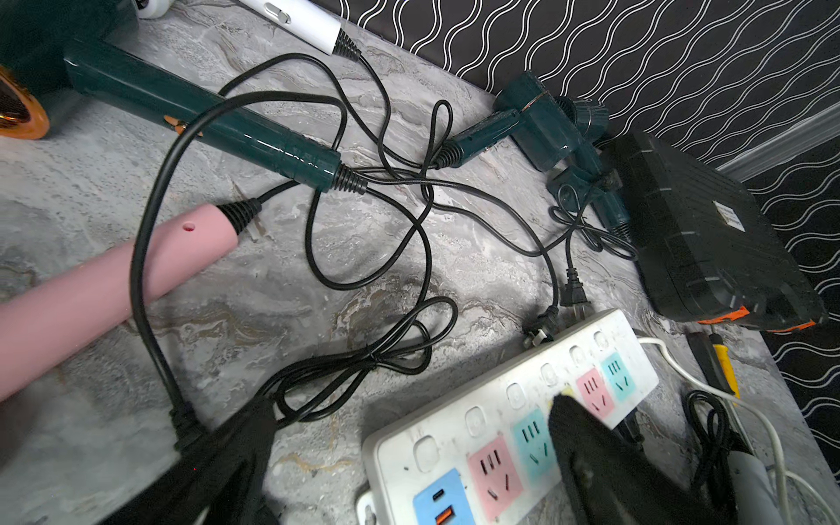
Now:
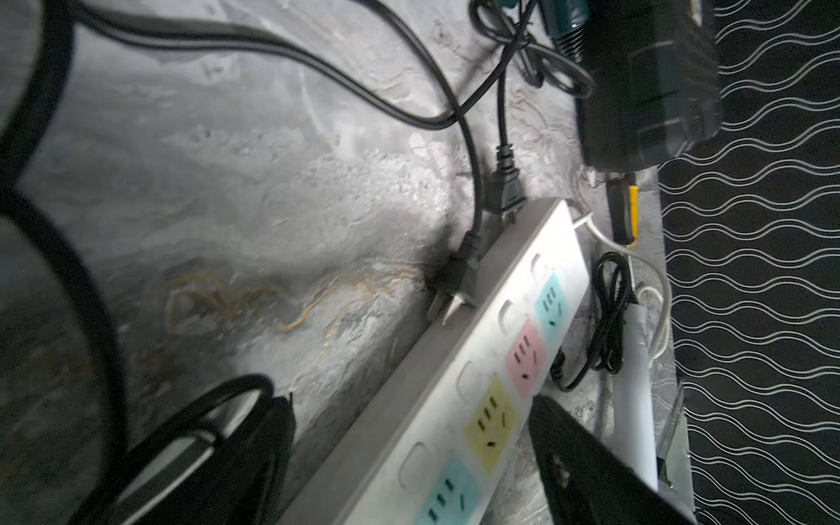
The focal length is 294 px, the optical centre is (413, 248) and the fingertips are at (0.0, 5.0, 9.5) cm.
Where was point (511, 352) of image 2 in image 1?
[581, 380]
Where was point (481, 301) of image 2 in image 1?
[557, 338]
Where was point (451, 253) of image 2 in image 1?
[538, 315]
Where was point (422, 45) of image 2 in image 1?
[524, 221]
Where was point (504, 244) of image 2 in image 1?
[576, 325]
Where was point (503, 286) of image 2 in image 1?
[571, 336]
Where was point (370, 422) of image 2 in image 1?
[484, 375]
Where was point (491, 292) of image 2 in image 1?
[563, 336]
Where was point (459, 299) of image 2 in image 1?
[543, 333]
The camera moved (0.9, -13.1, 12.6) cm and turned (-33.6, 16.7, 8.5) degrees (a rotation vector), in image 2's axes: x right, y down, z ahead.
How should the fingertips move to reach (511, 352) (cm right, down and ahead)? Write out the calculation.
Same point in image 1: (581, 380)
Lens distortion: small
Corrected for the turn = (581, 380) rotated by (33.6, -16.7, -8.5) degrees = (477, 179)
Disparity in y = 179 - 352 = -173 px
Pixels from centre = 179 - 248 = -69 px
Depth = (focal length × move down - pixels from centre × move ahead) / disparity = (294 × (-13.1) - (-69) × 12.6) / (-173) = (-3851.4 - (-869.4)) / (-173) = -2982 / (-173) = 17.2 cm
Right of the camera ≈ 5.8 cm
Down from the camera ≈ 5.7 cm
Offset = (right, down, depth) - fingertips = (5.8, 5.7, 17.2) - (0.0, 5.0, 9.5) = (5.8, 0.7, 7.7) cm
If I closed now, would that point be between the fingertips? no
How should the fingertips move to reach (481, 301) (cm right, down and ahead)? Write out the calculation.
Same point in image 1: (557, 338)
Lens distortion: small
Corrected for the turn = (557, 338) rotated by (33.6, -16.7, -8.5) degrees = (459, 145)
Disparity in y = 145 - 301 = -156 px
Pixels from centre = 145 - 248 = -103 px
Depth = (focal length × move down - pixels from centre × move ahead) / disparity = (294 × (-13.1) - (-103) × 12.6) / (-156) = (-3851.4 - (-1297.8)) / (-156) = -2553.6 / (-156) = 16.4 cm
Right of the camera ≈ 3.8 cm
Down from the camera ≈ 2.7 cm
Offset = (right, down, depth) - fingertips = (3.8, 2.7, 16.4) - (0.0, 5.0, 9.5) = (3.8, -2.3, 6.9) cm
If I closed now, would that point be between the fingertips? no
